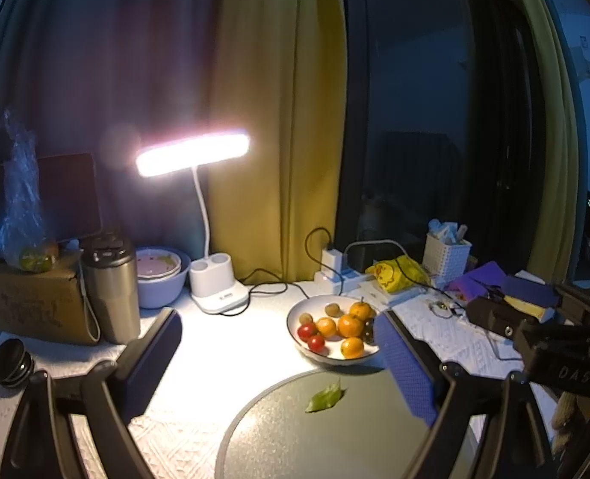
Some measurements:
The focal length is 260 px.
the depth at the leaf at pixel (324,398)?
29.5 centimeters
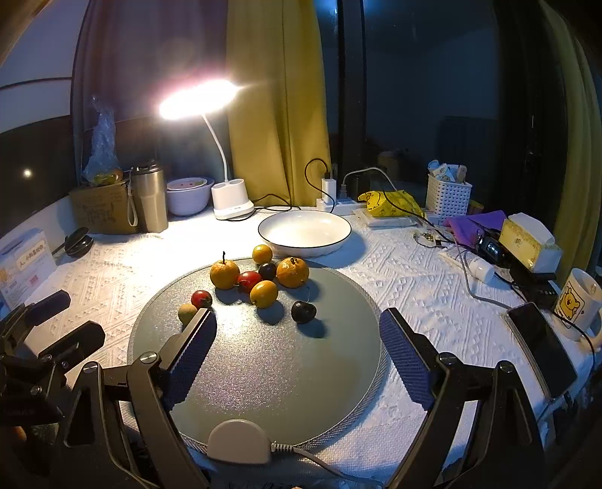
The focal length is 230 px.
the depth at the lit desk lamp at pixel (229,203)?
57.8 centimeters
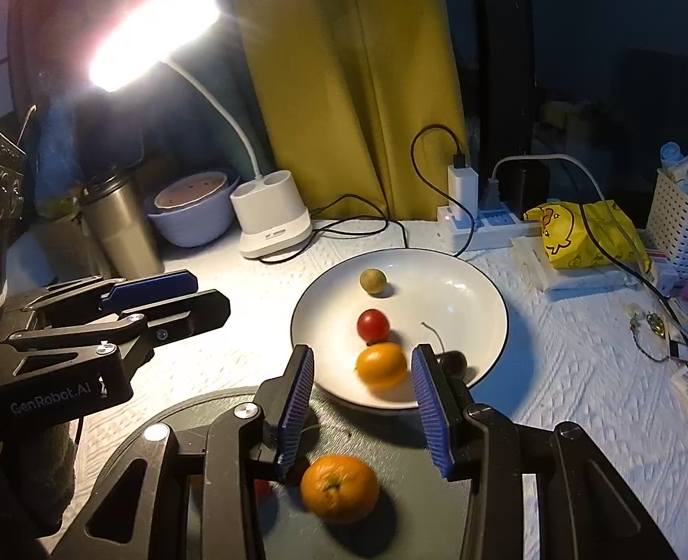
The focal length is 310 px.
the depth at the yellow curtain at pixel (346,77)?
29.9 centimeters
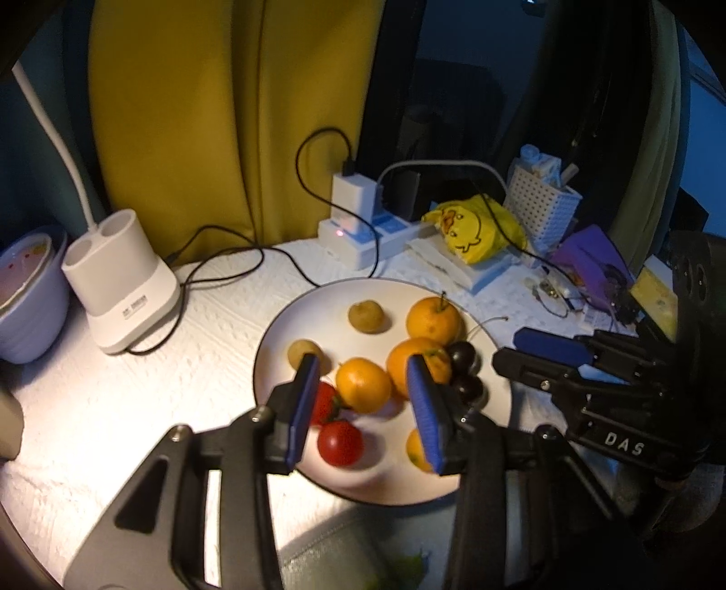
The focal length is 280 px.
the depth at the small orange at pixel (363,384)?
15.9 centimeters
